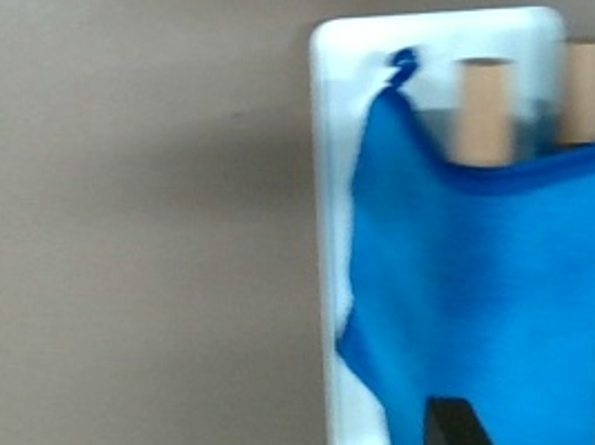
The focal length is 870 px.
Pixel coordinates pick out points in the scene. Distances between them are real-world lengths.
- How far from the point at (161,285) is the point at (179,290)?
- Approximately 0.9 centimetres
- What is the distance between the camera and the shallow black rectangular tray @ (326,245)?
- No shallow black rectangular tray in this image
